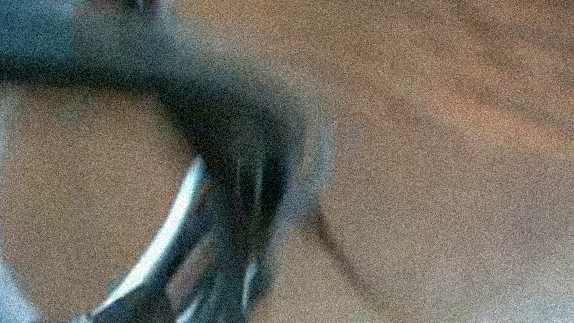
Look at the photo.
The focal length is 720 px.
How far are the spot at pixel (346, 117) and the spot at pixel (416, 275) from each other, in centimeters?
7.9 centimeters

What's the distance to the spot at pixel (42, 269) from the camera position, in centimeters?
47.1 centimeters

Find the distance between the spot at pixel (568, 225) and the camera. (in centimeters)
25.2 centimeters

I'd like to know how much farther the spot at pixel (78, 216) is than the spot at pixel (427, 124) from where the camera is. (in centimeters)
15.7 centimeters

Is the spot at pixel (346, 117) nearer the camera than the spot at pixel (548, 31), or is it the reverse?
the spot at pixel (548, 31)

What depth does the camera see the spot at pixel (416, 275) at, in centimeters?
29.4 centimeters

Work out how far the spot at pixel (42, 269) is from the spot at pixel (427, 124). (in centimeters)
27.8 centimeters

